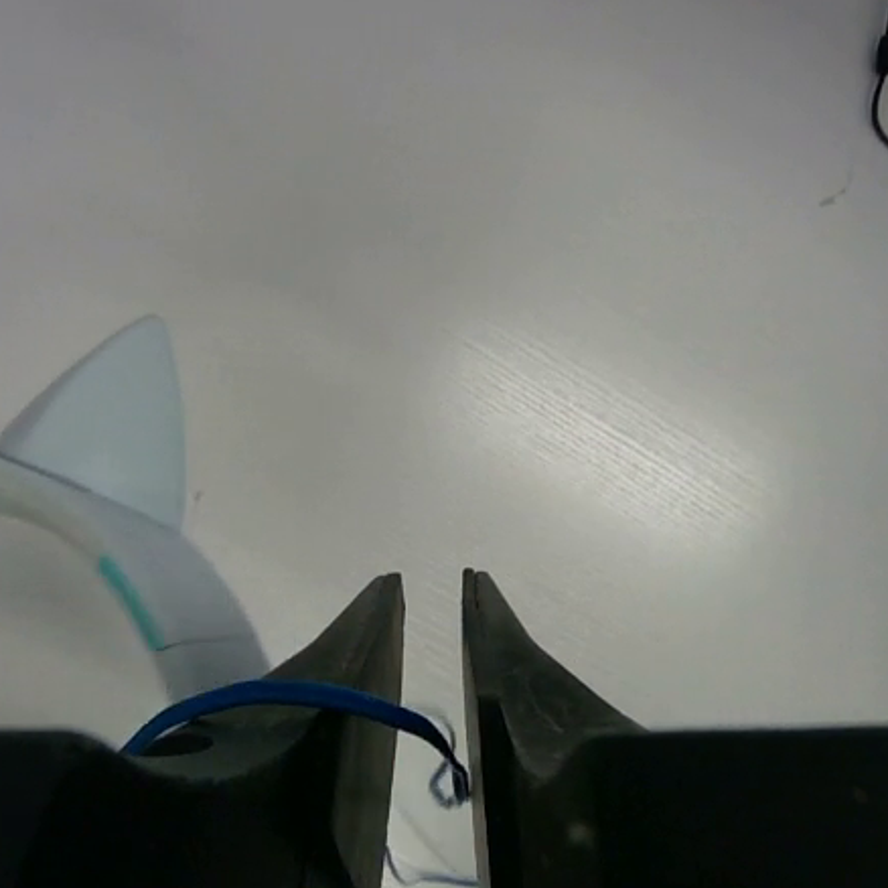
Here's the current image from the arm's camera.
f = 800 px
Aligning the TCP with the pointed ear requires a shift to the left.
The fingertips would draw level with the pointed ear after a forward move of 0.038 metres.
